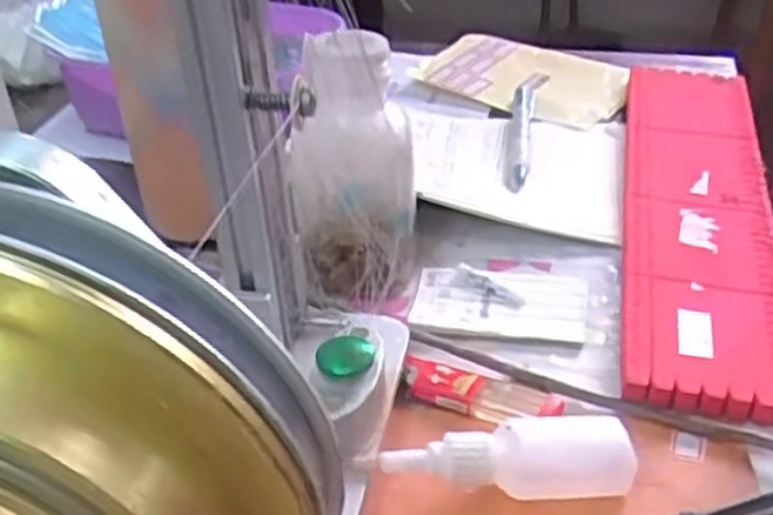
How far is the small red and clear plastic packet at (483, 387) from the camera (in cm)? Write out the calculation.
Endpoints: (404, 367), (564, 414)
Physical span ≈ 7.5 cm
Apparent span = √((564 − 404)² + (414 − 367)²) = 167 px
Focal length ≈ 900 px
Distance = focal length × physical span ÷ apparent span = 900 × 7.5 ÷ 167 = 40.4 cm
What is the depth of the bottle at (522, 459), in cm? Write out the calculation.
Endpoints: (375, 459), (637, 457)
Physical span ≈ 10.6 cm
Apparent span = √((637 − 375)² + (459 − 457)²) = 262 px
Distance = focal length × physical span ÷ apparent span = 900 × 10.6 ÷ 262 = 36.4 cm
